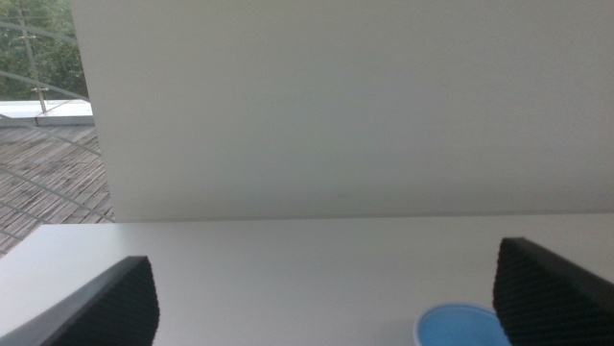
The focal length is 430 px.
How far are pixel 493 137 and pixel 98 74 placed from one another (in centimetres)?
54.5

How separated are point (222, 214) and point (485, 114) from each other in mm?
407

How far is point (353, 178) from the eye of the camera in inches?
25.18

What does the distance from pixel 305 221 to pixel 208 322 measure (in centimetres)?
21.5

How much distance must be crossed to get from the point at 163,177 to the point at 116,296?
0.567 m

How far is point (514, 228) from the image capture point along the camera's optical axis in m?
0.565

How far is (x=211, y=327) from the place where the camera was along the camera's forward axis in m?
0.405

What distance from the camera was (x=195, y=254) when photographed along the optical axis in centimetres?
52.6

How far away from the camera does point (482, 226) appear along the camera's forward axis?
0.570m

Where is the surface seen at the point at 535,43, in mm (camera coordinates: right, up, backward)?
(288, 169, -562)

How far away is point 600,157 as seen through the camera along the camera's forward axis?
0.624m

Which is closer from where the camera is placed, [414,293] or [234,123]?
[414,293]

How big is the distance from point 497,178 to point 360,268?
282 mm

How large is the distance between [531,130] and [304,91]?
0.319m

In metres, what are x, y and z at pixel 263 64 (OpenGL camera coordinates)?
(-0.064, 0.146, -0.575)

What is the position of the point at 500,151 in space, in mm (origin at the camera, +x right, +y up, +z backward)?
(268, 34, -620)

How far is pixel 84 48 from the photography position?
1.856 ft

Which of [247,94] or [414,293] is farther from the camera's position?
[247,94]

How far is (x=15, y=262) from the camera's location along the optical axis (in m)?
0.519

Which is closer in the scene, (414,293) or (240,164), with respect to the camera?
(414,293)

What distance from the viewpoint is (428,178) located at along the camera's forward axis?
0.638 meters

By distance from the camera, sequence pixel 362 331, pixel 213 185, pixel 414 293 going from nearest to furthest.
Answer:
1. pixel 362 331
2. pixel 414 293
3. pixel 213 185

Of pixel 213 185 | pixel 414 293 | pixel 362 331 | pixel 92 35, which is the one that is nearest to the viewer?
pixel 362 331
